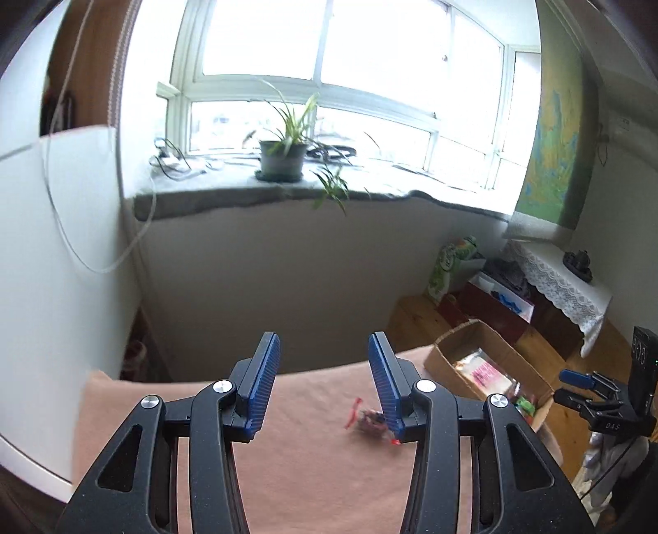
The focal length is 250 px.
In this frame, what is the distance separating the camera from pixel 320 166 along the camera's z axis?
3.521 feet

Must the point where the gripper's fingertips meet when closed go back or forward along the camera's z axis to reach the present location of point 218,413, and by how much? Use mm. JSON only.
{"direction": "back", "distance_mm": 66}

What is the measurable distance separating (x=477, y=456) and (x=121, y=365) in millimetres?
694

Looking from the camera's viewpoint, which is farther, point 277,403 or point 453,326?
point 453,326

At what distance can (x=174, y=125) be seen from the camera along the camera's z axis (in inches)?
37.61

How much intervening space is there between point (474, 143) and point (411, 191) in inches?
57.44

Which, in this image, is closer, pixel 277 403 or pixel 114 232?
pixel 277 403

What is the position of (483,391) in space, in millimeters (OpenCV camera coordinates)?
(264, 196, 325)

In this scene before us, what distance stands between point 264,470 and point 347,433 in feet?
0.428

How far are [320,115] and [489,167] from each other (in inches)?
60.22

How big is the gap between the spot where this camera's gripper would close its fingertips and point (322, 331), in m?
0.874

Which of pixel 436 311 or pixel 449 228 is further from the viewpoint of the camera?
pixel 436 311

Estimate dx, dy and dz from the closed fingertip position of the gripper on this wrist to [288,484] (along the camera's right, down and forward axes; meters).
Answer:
(-0.045, 0.235, 0.106)

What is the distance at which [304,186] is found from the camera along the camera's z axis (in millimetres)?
663

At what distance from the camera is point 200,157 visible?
1.005 metres

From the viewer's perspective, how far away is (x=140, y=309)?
0.664 m

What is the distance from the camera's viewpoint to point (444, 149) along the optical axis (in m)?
1.567

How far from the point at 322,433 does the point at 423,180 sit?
1.260m

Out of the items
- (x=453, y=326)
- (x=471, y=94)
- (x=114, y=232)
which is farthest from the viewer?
(x=471, y=94)

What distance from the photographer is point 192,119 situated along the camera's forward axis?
1030 millimetres

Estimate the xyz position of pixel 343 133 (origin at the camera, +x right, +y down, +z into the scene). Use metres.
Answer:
(0.118, -0.834, 1.346)

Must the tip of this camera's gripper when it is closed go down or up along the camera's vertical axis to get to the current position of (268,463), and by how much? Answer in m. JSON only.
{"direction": "down", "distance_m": 0.216}

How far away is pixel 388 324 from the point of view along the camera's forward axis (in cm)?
111.3

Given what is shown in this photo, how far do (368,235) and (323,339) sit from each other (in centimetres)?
46.4

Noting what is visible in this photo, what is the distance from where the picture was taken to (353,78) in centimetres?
114.9

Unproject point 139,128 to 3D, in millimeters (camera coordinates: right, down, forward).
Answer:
(-546, -429, 505)

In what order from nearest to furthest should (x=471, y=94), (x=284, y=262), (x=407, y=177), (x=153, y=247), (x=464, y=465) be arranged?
(x=464, y=465), (x=153, y=247), (x=284, y=262), (x=407, y=177), (x=471, y=94)
